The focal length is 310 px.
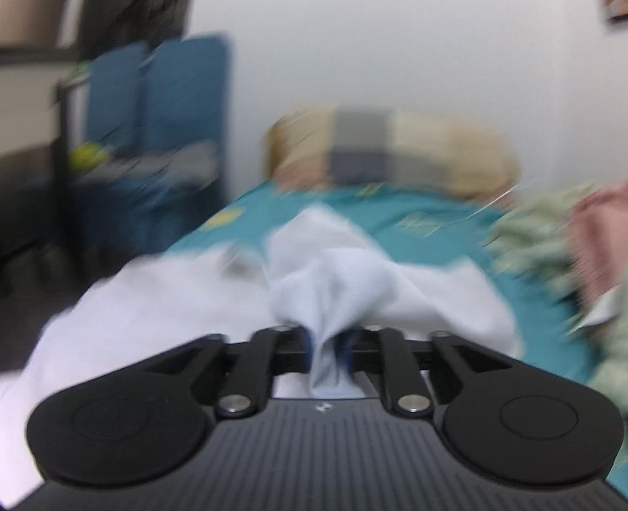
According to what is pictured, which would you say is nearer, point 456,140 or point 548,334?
point 548,334

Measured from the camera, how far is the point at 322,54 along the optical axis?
0.903 m

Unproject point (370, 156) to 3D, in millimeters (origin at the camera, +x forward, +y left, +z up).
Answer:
(740, -143, 250)

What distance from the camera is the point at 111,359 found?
18.4 cm

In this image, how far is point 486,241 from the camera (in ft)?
1.642

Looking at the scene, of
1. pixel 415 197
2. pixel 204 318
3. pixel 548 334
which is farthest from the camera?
pixel 415 197

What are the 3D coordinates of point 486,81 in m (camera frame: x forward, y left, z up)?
(0.834, -0.611, 0.613)

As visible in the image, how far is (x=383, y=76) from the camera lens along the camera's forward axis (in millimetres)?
897

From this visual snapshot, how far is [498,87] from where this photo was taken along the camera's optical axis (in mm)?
832

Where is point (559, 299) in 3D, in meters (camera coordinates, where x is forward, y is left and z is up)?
(0.352, -0.371, -0.071)

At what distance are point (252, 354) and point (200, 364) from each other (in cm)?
1.5

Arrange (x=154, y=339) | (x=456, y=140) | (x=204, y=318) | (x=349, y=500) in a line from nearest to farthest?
(x=349, y=500) → (x=154, y=339) → (x=204, y=318) → (x=456, y=140)

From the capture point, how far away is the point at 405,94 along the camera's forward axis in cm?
90.7

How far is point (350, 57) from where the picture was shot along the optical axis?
89.0 cm

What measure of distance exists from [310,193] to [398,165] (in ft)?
0.804

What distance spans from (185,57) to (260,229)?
0.944 meters

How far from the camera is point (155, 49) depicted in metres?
0.927

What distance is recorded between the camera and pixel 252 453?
0.044 metres

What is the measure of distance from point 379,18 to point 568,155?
0.879m

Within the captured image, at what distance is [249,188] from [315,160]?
17.31 inches

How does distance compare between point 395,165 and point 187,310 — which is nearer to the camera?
point 187,310

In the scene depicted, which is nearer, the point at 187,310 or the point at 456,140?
the point at 187,310

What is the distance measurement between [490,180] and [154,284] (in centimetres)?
82.8
